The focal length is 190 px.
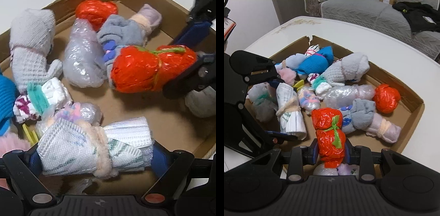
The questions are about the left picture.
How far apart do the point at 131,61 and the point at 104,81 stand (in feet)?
0.217

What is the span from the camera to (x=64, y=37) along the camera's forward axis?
21.9 centimetres

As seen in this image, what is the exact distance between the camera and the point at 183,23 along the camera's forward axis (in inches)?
7.22

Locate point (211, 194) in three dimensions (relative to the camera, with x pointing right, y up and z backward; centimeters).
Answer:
(3.9, -3.3, -5.8)

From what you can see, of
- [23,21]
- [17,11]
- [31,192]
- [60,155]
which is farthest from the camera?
[17,11]

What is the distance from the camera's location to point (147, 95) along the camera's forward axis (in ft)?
0.608

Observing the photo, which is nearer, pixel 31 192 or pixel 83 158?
pixel 31 192

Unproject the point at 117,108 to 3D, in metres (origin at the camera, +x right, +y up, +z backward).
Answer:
(0.009, 0.000, -0.182)

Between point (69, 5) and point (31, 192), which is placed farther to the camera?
point (69, 5)

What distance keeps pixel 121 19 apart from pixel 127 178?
147mm

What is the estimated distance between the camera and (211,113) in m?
0.154

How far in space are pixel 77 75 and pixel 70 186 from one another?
0.320 ft

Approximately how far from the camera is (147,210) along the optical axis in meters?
0.056

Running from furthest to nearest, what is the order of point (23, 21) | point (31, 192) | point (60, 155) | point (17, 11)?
point (17, 11)
point (23, 21)
point (60, 155)
point (31, 192)

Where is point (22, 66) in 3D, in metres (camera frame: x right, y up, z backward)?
(-0.081, 0.039, -0.165)

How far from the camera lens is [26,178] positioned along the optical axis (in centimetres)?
7.1

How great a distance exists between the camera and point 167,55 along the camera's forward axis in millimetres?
127

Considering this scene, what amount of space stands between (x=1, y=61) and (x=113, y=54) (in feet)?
0.447

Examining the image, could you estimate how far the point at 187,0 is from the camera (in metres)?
0.249

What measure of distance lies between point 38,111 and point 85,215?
0.126m

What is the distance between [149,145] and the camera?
0.392 ft

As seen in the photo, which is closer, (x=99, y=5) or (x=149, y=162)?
(x=149, y=162)

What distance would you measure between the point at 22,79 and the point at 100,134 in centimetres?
9.6
